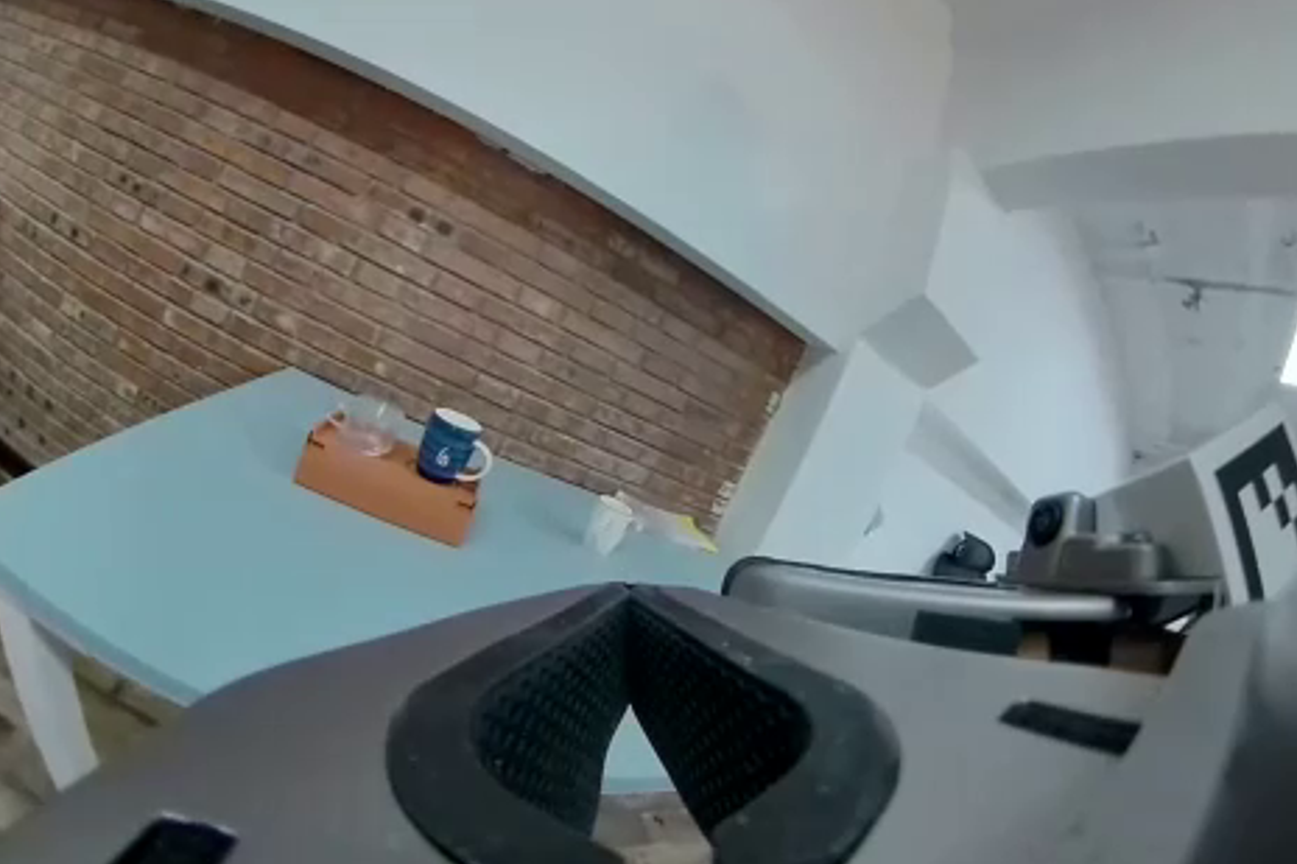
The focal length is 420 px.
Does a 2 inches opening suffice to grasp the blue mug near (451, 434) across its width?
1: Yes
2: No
2
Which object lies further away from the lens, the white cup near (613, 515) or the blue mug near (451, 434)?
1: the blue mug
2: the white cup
2
